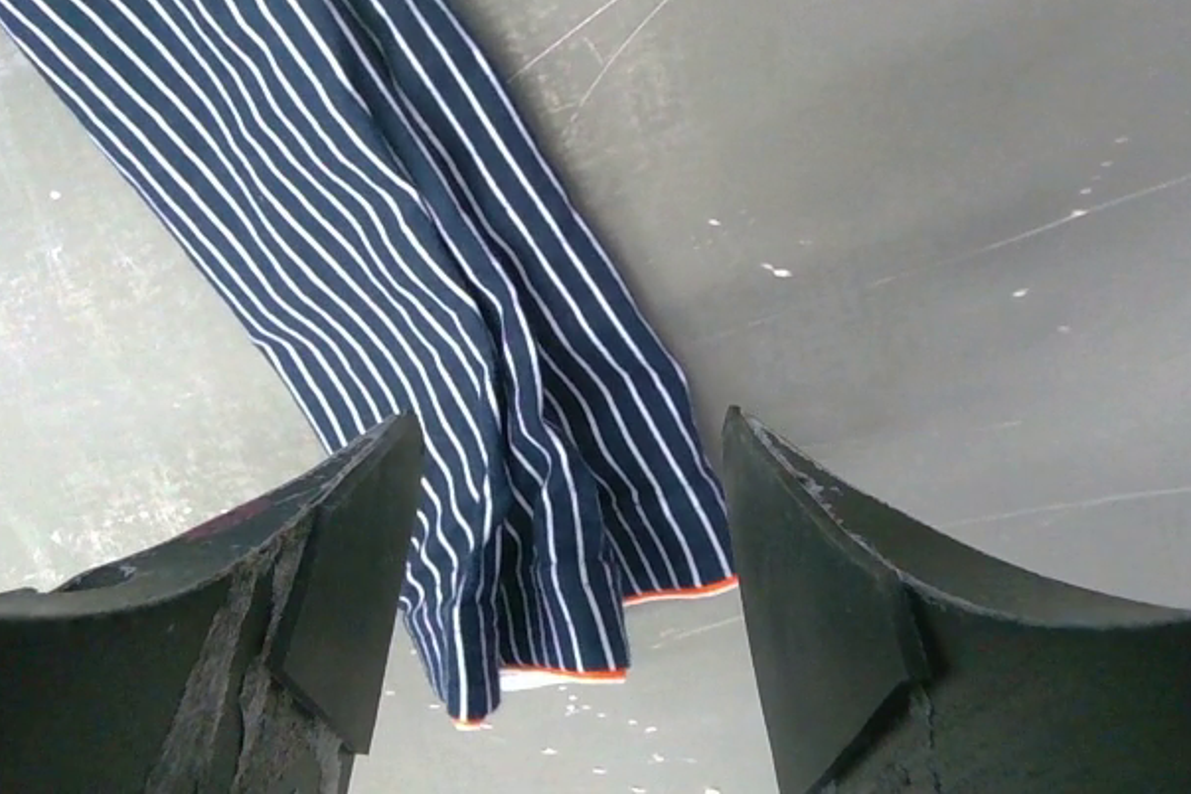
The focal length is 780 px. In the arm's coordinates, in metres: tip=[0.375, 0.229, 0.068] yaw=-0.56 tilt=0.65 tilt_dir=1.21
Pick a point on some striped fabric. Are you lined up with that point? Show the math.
Striped fabric: pixel (238, 22)
Going straight down, the gripper lands at: (599, 366)
Error right in the picture ≈ -0.083 m
Error up in the picture ≈ 0.079 m
Picture right, in the arm's axes = (cos(yaw), sin(yaw)) = (cos(-0.56), sin(-0.56)) = (0.847, -0.531)
Picture up, in the arm's axes = (-sin(yaw), cos(yaw)) = (0.531, 0.847)
Move = error right · picture right + error up · picture up = -0.083 · (0.847, -0.531) + 0.079 · (0.531, 0.847) = (-0.028, 0.111) m
Goal = tip + move = (0.375, 0.229) + (-0.028, 0.111) = (0.347, 0.340) m
Length of the move = √((-0.028)² + 0.111²) = 0.114 m
Lined up (within 0.02 m)? 0.114 ≥ 0.02, so no
